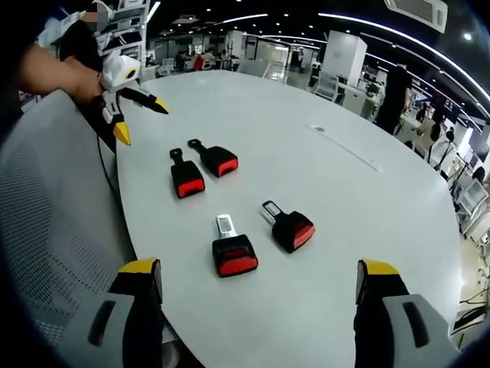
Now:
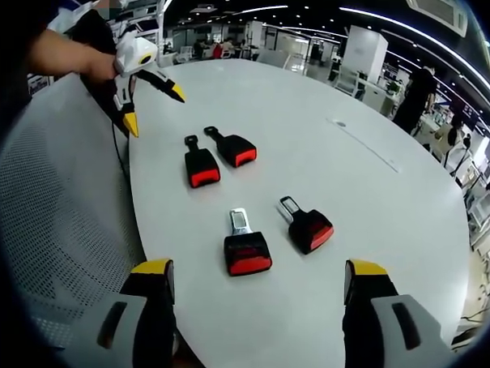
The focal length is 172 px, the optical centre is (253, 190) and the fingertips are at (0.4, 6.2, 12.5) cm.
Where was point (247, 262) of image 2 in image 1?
[235, 263]
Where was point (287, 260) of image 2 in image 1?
[272, 260]
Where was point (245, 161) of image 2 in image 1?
[227, 171]
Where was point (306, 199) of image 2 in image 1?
[288, 202]
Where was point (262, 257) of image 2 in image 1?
[249, 257]
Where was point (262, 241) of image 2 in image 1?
[247, 243]
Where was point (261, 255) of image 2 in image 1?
[247, 256]
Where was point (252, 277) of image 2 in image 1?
[240, 277]
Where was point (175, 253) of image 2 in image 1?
[166, 258]
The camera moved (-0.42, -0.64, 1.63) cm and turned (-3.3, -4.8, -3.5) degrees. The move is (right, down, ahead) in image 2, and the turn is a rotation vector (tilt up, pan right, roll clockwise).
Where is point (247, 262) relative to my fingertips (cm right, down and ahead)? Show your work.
Match in image 1: (235, 263)
Lens distortion: small
Corrected for the turn = (235, 263) rotated by (3.3, 4.8, 3.5) degrees = (246, 250)
Disparity in y = 250 - 262 = -12 px
Pixels from centre = 250 - 190 = 60 px
Depth = (focal length × move down - pixels from centre × move ahead) / disparity = (172 × (-0.64) - 60 × 1.63) / (-12) = (-110.08 - 97.8) / (-12) = -207.88 / (-12) = 17.3 cm
Right of the camera ≈ -0.7 cm
Down from the camera ≈ 7.7 cm
Offset = (right, down, depth) - fingertips = (-0.7, 7.7, 17.3) - (0.4, 6.2, 12.5) = (-1.1, 1.5, 4.8) cm
Would the fingertips close on that exact spot? no
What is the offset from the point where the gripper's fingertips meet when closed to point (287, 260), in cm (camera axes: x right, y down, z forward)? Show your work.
Match in image 1: (272, 260)
Lens distortion: small
Corrected for the turn = (272, 260) rotated by (3.3, 4.8, 3.5) degrees = (282, 251)
Disparity in y = 251 - 260 = -9 px, too small to triangulate
Depth ≈ 20.3 cm
Right of the camera ≈ 4.3 cm
Down from the camera ≈ 8.9 cm
Offset = (right, down, depth) - fingertips = (4.3, 8.9, 20.3) - (0.4, 6.2, 12.5) = (3.9, 2.7, 7.8) cm
Would the fingertips close on that exact spot? no
